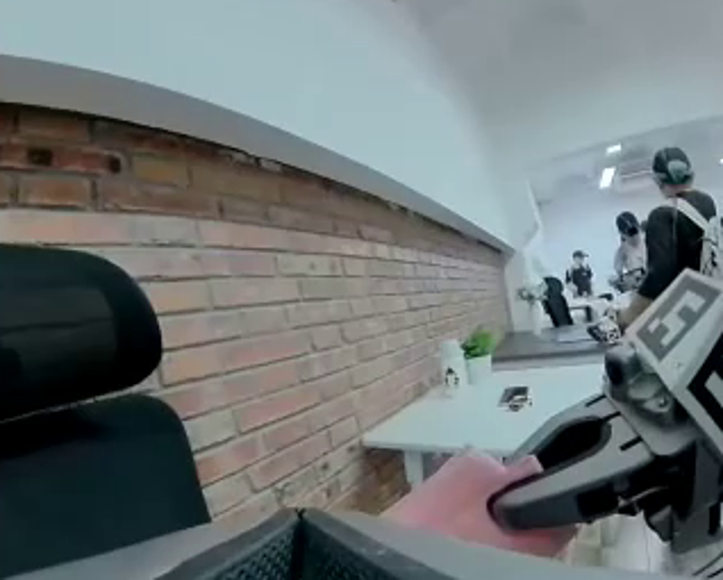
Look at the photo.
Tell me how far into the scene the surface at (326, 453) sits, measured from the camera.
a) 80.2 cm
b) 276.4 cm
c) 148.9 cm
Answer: a
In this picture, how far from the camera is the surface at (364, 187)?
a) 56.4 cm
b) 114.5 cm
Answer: b
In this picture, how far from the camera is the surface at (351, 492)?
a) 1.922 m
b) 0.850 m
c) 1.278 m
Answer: b
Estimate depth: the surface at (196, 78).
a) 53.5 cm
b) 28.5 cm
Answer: a
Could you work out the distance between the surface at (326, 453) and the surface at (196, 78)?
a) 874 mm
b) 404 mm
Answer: a
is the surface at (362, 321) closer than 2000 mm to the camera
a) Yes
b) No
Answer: a
